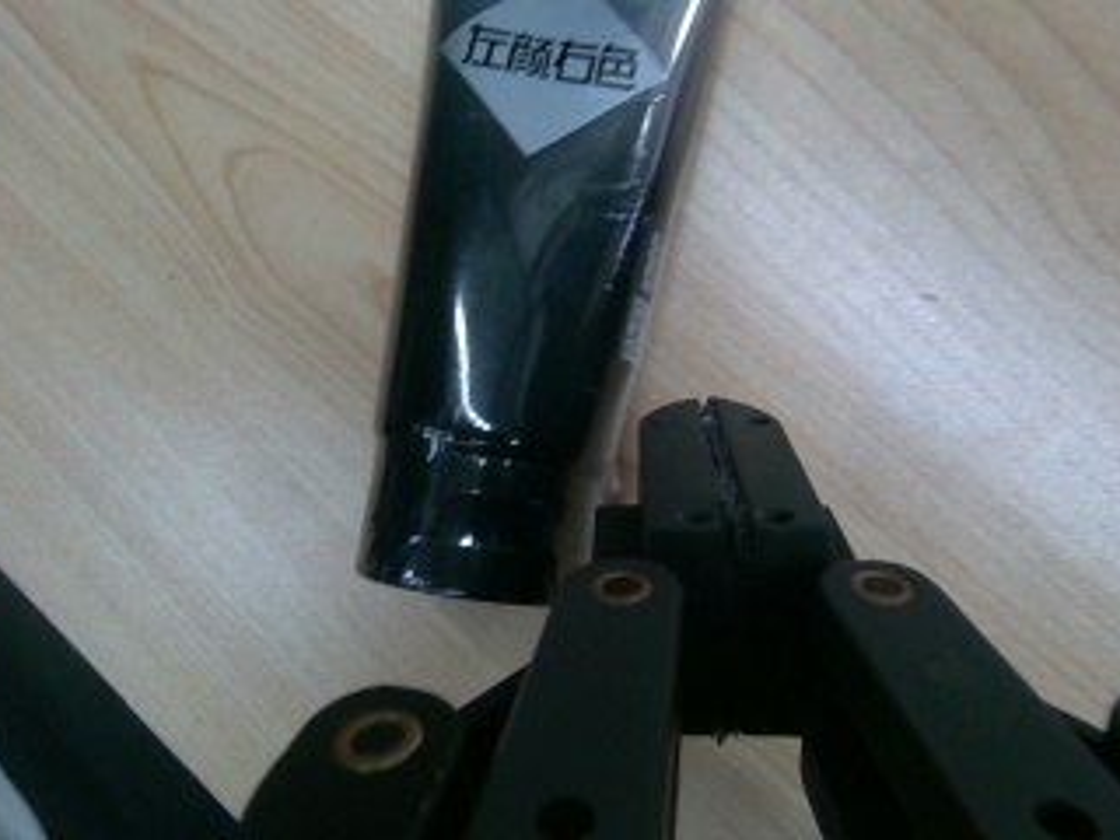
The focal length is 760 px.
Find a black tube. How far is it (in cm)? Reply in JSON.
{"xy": [565, 78], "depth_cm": 12.9}
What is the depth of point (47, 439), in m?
0.162
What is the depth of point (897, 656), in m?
0.061
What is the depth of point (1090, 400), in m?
0.140
